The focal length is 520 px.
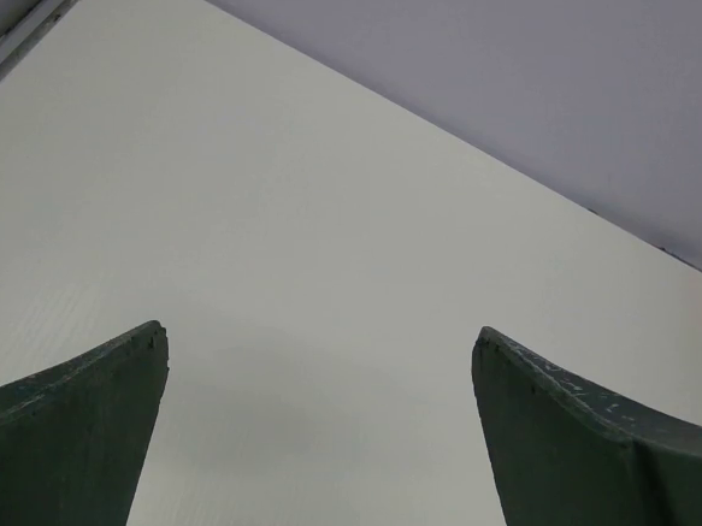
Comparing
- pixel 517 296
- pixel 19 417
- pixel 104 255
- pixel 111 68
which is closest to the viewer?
pixel 19 417

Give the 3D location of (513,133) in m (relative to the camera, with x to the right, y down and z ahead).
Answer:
(0.207, -0.165, 0.667)

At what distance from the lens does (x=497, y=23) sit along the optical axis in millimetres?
563

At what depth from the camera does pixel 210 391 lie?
1.217ft

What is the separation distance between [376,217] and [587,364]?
0.929 ft

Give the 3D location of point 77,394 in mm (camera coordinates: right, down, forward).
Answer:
(-51, 25, 95)

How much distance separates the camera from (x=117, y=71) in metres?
0.479

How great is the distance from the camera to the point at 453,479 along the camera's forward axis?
1.388 ft

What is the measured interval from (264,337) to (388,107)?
35.4 cm

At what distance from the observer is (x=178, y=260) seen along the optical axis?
41.1cm

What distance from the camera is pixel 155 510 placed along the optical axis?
1.046 feet

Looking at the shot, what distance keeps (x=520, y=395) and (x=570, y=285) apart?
1.835 feet

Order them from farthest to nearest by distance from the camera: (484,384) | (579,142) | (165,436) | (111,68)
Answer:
1. (579,142)
2. (111,68)
3. (165,436)
4. (484,384)

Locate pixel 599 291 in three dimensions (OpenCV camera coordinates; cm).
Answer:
(30.5, 3.6, 64.2)

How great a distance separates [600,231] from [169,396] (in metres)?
0.602

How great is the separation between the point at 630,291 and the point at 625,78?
10.41 inches

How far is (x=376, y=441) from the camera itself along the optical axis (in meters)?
0.410

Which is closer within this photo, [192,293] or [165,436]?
[165,436]

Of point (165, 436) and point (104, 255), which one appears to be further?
point (104, 255)

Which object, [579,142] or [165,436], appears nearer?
[165,436]

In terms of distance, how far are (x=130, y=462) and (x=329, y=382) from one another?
0.304 m

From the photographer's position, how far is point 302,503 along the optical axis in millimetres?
361

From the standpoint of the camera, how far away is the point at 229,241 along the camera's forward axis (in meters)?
0.441
